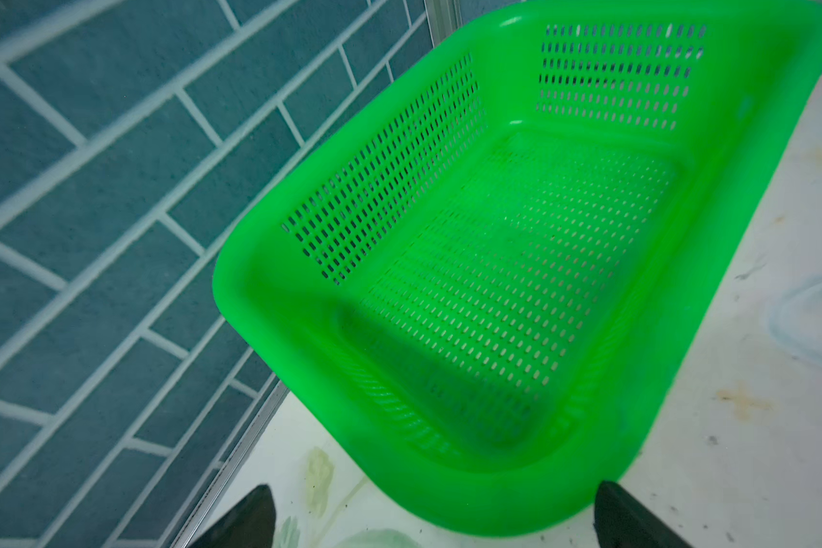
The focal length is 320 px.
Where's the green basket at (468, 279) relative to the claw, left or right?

Right

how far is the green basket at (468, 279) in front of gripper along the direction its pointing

198 mm

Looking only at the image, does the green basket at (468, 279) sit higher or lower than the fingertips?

Higher

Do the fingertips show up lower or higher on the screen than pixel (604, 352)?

Lower

